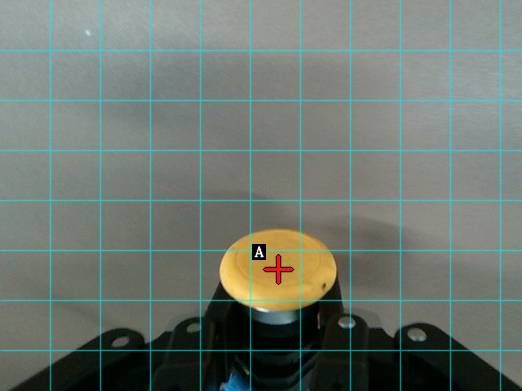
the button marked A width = 4.0 centimetres
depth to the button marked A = 13.3 centimetres
